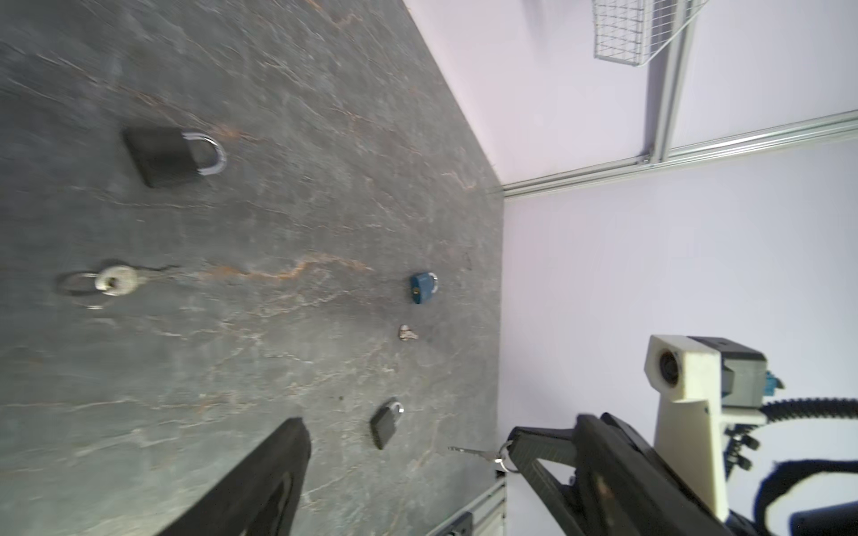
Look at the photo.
[request] Rotate this image 180 degrees: would the dark-bodied padlock near column 159, row 146 then appear higher than the blue padlock near column 424, row 282?
[reply] No
[request] To bring the dark-bodied padlock near column 159, row 146 toward the blue padlock near column 424, row 282, should the gripper drag it rightward in the image?
[reply] Yes
[request] If you crop this photo a little at a time from the top edge, which of the blue padlock near column 424, row 282 or the dark-bodied padlock near column 159, row 146 gets cut off first?
[reply] The dark-bodied padlock
[request] One person says the blue padlock near column 424, row 282 is left of the dark-bodied padlock near column 159, row 146 in the camera view; another says right. Which word did the mistaken person use: left or right?
[reply] Left
[request] Which of the blue padlock near column 424, row 282 or the dark-bodied padlock near column 159, row 146 could a straight wire from the camera reach using the shorter length?
[reply] The dark-bodied padlock
[request] With a depth crop keeping only points closer than some threshold, which of the dark-bodied padlock near column 159, row 146 or the blue padlock near column 424, row 282 could be kept while the other is removed?
[reply] The dark-bodied padlock
